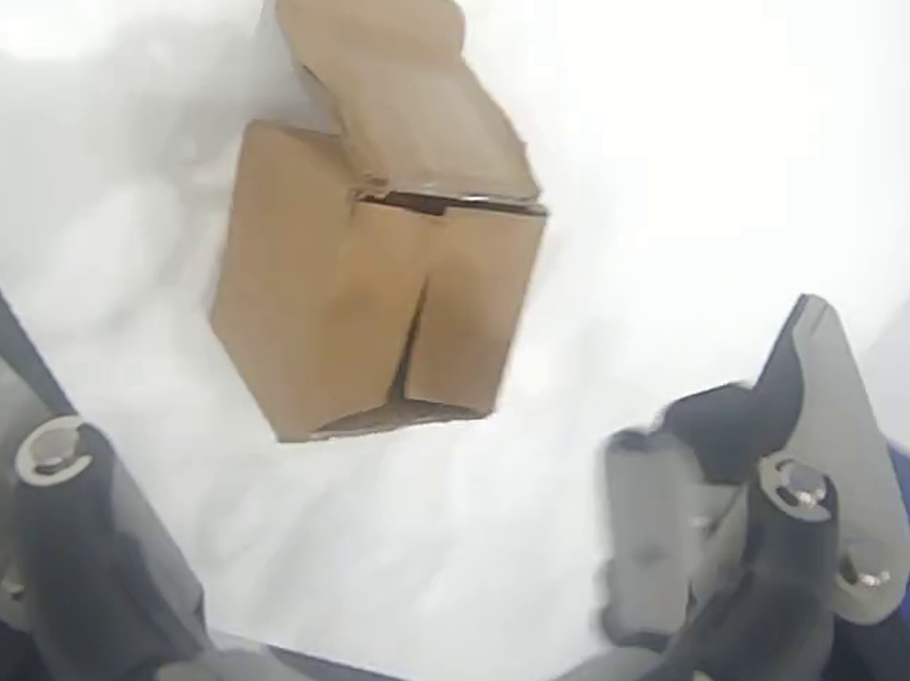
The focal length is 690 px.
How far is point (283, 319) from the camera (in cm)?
21.6
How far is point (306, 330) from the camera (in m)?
0.205
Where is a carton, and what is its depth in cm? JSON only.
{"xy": [372, 286], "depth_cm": 20.7}
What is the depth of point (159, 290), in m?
0.248
